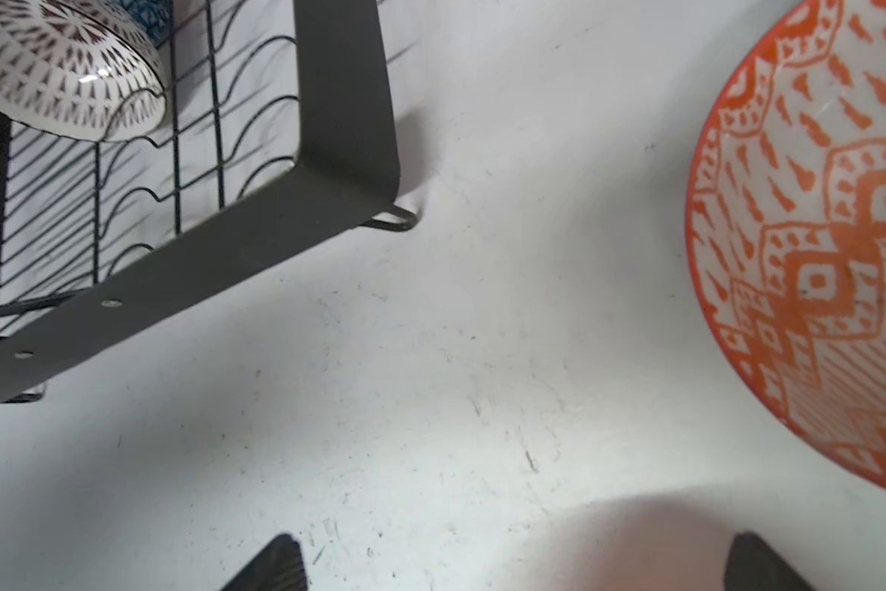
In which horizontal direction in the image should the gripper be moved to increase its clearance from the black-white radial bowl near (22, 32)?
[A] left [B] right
B
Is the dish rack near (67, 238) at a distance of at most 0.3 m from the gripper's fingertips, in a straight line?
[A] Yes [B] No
B
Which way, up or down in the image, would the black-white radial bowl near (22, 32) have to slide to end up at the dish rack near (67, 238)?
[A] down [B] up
A
